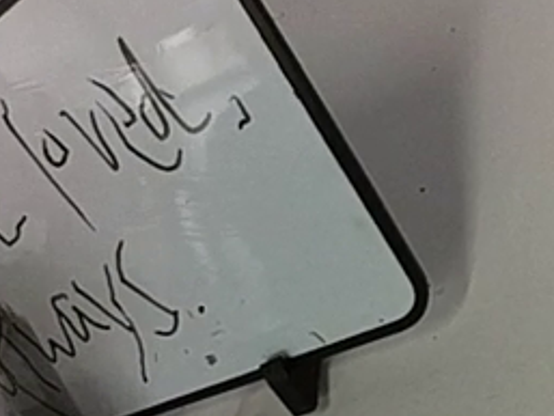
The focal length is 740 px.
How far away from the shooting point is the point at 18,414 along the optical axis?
0.394 metres

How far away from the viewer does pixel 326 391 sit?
35.4cm

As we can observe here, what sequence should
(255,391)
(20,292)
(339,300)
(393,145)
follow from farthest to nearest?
(393,145) → (255,391) → (20,292) → (339,300)

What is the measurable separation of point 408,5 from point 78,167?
0.933 ft

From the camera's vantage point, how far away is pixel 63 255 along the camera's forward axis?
337 millimetres

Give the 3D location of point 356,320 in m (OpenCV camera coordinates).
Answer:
(0.036, 0.050, 0.330)

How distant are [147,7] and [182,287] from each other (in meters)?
0.127

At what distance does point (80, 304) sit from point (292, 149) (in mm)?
132

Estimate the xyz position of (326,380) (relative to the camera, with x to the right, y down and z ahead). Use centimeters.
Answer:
(2.4, 8.5, 35.9)

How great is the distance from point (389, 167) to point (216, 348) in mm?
147

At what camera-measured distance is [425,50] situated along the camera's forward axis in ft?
1.513

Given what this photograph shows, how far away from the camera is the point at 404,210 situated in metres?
0.392

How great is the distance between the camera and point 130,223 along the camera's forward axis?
1.061ft

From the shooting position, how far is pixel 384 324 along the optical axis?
330 mm

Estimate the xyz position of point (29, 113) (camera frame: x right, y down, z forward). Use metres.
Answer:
(-0.106, -0.042, 0.305)

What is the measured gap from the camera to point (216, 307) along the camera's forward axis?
13.28 inches

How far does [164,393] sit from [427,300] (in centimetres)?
14.2

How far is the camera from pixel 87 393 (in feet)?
1.229

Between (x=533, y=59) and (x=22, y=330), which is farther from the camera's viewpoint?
(x=533, y=59)

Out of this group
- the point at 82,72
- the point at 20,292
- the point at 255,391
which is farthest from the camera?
the point at 255,391

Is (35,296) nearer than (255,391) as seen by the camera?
Yes

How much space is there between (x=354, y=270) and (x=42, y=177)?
144 mm

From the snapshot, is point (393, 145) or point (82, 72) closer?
point (82, 72)
